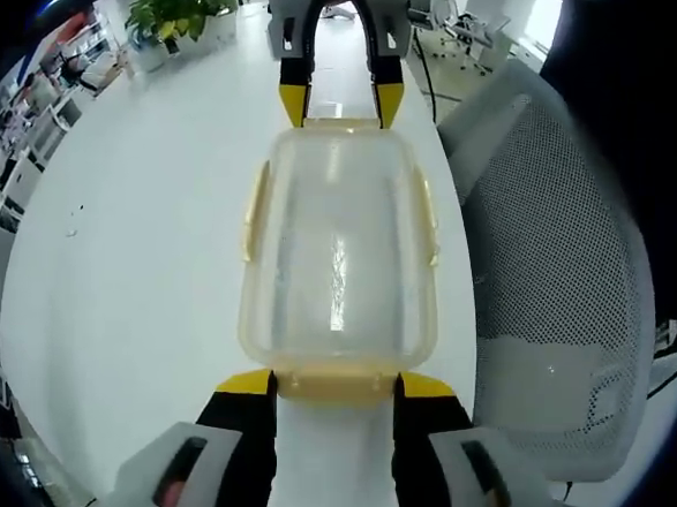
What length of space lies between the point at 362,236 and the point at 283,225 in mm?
66

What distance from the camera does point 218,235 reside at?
0.228 meters

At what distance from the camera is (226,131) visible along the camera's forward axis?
289mm

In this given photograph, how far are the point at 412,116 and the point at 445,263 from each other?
0.760 ft

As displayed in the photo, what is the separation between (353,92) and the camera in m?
0.330

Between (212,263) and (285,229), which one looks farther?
(212,263)

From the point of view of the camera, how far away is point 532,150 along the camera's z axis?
0.616 ft

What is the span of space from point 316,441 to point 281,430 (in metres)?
0.031

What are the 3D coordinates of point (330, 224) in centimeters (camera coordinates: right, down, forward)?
(-0.7, -2.4, 19.7)

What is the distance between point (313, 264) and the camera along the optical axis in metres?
0.184

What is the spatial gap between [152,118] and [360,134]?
1.454 ft

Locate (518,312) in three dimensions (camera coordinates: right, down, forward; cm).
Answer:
(18.3, 5.9, 19.3)

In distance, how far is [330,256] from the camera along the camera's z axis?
0.613 feet

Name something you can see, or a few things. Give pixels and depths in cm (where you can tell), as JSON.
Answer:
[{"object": "white table", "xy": [134, 216], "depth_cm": 23.6}, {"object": "clear plastic container", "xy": [338, 257]}, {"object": "grey mesh office chair", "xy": [550, 252]}]

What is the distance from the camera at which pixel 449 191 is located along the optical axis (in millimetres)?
261

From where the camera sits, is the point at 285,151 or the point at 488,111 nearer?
the point at 285,151

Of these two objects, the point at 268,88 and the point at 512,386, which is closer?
the point at 512,386

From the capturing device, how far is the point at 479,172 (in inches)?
10.71
